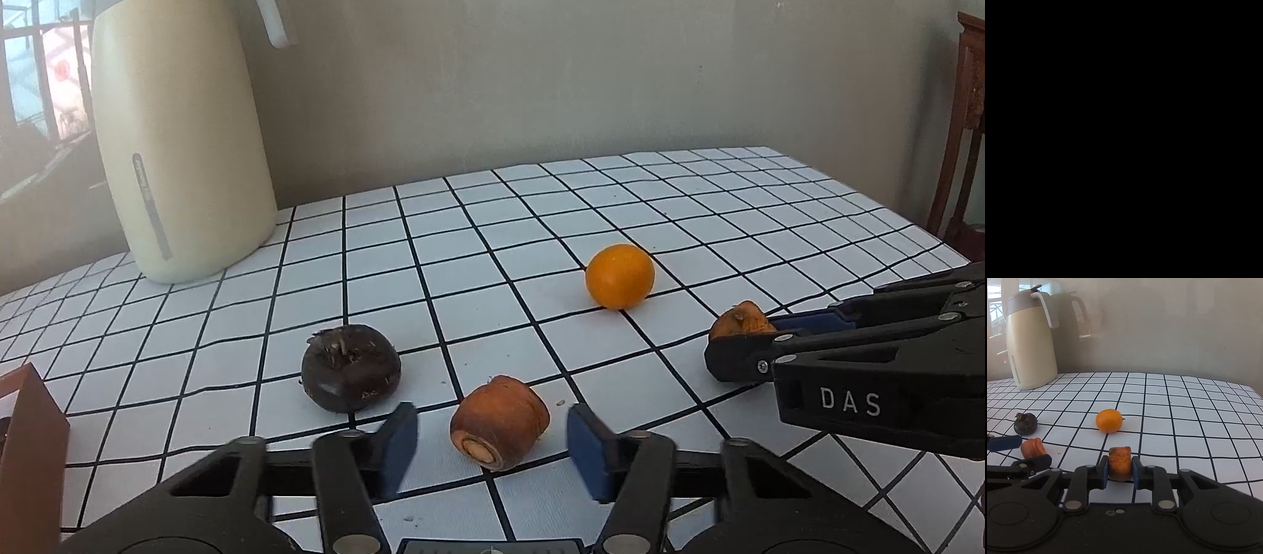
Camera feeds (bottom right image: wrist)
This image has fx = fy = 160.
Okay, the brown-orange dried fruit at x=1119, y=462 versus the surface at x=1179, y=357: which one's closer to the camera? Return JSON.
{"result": "brown-orange dried fruit at x=1119, y=462"}
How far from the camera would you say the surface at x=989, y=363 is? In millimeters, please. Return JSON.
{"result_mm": 483}
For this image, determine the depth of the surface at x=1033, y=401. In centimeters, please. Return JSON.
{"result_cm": 31.0}
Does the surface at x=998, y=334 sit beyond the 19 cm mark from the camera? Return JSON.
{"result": true}
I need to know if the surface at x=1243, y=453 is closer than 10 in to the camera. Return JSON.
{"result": true}
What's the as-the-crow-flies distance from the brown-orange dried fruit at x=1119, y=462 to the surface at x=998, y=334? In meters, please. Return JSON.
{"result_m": 0.667}
